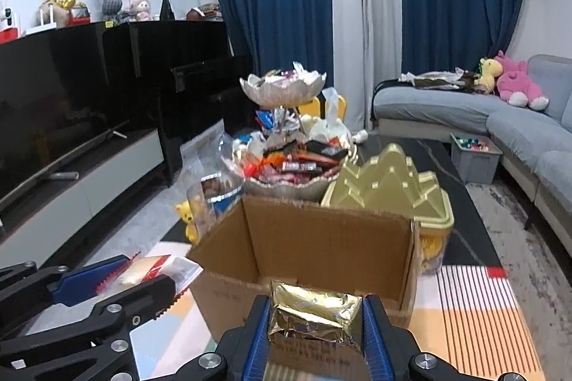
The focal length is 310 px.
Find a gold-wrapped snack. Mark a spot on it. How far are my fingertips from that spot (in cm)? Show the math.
Where the fingertips would meet: pixel (319, 305), depth ≈ 12.9 cm
Gold-wrapped snack: pixel (330, 316), depth ≈ 10.8 cm
Ahead = object depth − fingertip depth = 10.8 − 12.9 = -2.1 cm
Right of the fingertips ≈ 0.4 cm
Down from the fingertips ≈ -0.2 cm
Total distance = √(ahead² + right² + down²) = √((-2.1)² + 0.4² + (-0.2)²) = 2.1 cm
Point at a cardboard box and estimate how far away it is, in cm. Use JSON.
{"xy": [263, 240], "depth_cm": 43.4}
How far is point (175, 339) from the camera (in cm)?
38.3
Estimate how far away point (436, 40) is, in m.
2.147
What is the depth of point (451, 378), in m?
0.064
